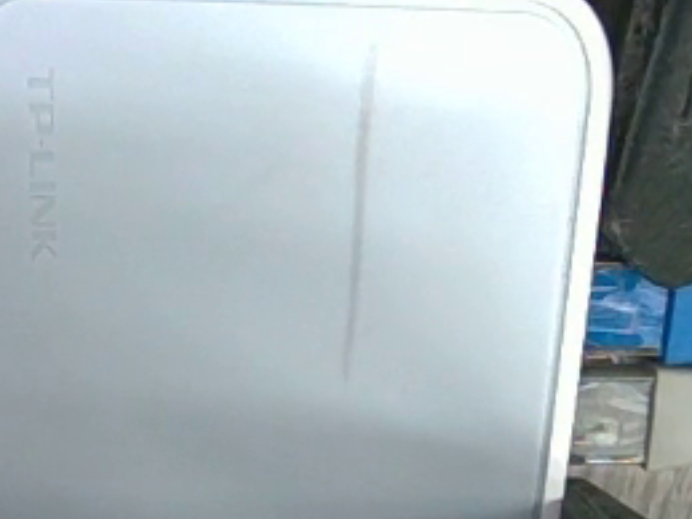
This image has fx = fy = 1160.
* **the spot at (54, 20) range from camera (cm):** 11.3
* **3D dist the spot at (623, 429) to the spot at (399, 73) (cm):** 5.2
* **dist the spot at (370, 172) to the spot at (655, 215) (cm):** 3.1
* **the spot at (399, 73) depth (from camera) (cm):** 11.9
* **the spot at (623, 429) distance from viewpoint (cm):** 14.0
* **the spot at (655, 215) camera range (cm):** 12.6
